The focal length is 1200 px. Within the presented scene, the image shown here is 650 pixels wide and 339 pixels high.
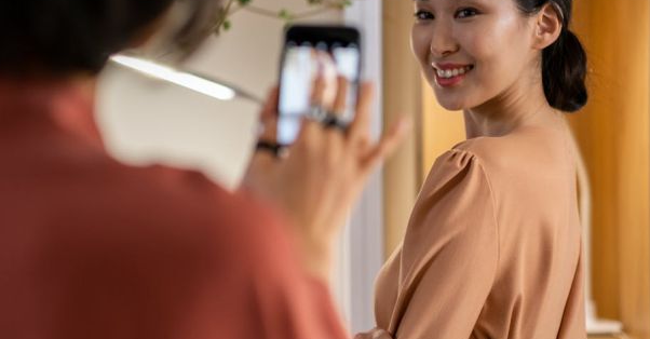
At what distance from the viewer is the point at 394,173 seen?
2.51 metres

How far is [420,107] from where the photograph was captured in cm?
252

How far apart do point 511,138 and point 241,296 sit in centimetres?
100

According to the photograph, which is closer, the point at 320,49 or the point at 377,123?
the point at 320,49

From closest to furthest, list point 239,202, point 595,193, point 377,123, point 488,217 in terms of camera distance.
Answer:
point 239,202 < point 488,217 < point 377,123 < point 595,193

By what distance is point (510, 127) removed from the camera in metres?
1.50

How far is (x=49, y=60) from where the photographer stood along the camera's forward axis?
491mm

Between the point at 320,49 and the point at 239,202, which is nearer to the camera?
the point at 239,202

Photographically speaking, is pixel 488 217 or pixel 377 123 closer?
pixel 488 217

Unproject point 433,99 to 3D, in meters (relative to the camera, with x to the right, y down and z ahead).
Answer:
(0.23, -0.15, 2.57)

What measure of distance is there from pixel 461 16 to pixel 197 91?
110 cm

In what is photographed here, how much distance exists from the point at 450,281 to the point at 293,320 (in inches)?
34.0

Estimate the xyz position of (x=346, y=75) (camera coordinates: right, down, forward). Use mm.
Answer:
(11, -51, 649)

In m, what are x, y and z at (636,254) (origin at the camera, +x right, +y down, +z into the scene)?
(0.71, 0.19, 2.75)

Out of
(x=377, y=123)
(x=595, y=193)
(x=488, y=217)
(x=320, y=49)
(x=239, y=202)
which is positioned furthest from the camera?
(x=595, y=193)

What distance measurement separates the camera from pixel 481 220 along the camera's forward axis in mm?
1343

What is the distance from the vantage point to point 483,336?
1409mm

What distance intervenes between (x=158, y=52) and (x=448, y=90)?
999mm

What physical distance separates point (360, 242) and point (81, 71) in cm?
200

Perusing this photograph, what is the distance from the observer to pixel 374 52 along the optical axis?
246cm

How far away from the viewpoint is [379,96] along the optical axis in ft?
8.15

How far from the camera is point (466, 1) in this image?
1.48m

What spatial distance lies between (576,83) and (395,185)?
971mm
